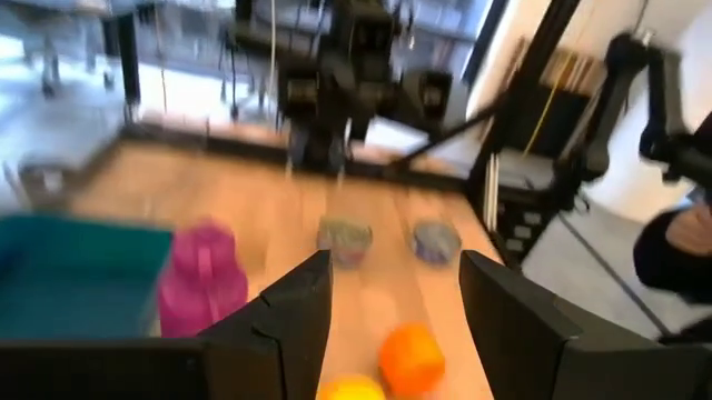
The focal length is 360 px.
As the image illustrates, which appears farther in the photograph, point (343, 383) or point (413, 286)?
point (413, 286)

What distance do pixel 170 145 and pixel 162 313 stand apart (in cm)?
50.3

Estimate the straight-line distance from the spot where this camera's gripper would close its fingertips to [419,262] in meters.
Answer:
0.516

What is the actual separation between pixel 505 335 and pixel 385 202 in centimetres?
66.1

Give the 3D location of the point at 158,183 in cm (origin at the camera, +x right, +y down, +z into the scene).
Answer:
(-34.1, -3.4, 60.8)

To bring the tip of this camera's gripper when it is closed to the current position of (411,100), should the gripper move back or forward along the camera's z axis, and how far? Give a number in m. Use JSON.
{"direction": "forward", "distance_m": 0.289}

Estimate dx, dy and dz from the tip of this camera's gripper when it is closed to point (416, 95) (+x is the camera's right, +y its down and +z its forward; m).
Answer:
(0.053, -0.139, 0.288)

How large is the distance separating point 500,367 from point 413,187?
2.458ft

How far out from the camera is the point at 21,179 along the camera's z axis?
52.2cm

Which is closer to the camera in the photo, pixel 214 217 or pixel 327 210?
pixel 214 217

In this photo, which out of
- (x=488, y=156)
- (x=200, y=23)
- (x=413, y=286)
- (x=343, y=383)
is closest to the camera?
(x=343, y=383)

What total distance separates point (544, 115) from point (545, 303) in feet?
11.909

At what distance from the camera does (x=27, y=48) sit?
261.3cm

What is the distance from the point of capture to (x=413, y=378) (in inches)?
15.02

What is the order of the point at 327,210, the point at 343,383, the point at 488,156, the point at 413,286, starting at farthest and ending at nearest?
the point at 488,156 > the point at 327,210 > the point at 413,286 > the point at 343,383

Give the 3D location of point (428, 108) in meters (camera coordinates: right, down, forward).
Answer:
(0.077, -0.106, 0.399)

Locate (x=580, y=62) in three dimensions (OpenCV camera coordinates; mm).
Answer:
(1857, -1188, 3001)

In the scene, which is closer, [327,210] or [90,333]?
[90,333]

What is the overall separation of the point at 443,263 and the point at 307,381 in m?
0.559

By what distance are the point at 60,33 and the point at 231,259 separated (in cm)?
339.6

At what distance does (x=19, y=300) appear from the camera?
0.388 meters

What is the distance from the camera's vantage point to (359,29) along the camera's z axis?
429 millimetres

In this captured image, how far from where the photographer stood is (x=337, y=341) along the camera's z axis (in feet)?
1.468

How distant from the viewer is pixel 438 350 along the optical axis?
39.6cm

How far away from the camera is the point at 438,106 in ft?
1.294

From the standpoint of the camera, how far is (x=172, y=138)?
715 millimetres

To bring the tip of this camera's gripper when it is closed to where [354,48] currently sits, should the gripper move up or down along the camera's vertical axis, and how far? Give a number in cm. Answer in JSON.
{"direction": "up", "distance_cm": 21.0}
